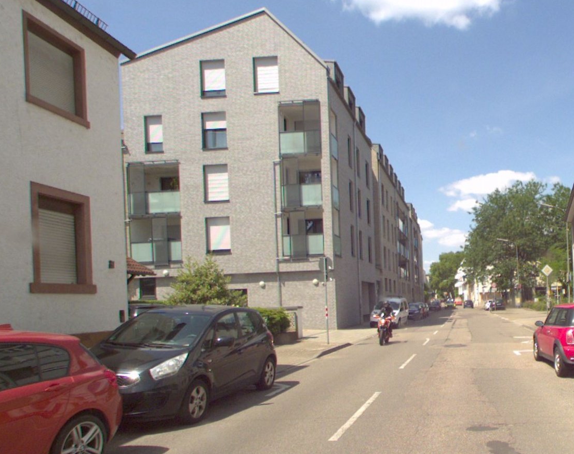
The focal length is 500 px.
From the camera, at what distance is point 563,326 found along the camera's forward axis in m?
8.42

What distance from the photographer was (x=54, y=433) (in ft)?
16.7

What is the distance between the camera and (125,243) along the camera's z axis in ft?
40.2

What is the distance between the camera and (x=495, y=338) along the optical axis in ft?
58.4

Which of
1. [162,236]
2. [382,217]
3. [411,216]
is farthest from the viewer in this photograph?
[411,216]

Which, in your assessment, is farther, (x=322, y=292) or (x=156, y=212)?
(x=156, y=212)

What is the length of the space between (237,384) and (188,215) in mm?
23078

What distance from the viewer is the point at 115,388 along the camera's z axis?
5.85 meters

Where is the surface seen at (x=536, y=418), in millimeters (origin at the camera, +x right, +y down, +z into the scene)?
(3093, 2360, 5592)

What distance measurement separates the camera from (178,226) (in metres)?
33.5

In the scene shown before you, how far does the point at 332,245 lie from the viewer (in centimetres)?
2822

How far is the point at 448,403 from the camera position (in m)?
6.75

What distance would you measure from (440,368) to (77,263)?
742cm

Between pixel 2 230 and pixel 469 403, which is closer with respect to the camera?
pixel 469 403

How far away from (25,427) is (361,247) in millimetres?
32185

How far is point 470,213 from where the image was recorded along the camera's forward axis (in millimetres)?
67604

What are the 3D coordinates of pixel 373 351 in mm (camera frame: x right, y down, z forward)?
(2821, 3985, 16233)

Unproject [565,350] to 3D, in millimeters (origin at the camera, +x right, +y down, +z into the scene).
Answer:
(5102, 2201, 8207)

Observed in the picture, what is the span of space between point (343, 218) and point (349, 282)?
3.87 m

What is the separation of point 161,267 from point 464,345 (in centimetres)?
1982

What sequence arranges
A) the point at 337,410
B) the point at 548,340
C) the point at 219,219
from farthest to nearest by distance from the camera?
the point at 219,219 > the point at 548,340 > the point at 337,410

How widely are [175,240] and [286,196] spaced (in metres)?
8.12

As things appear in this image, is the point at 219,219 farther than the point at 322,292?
Yes
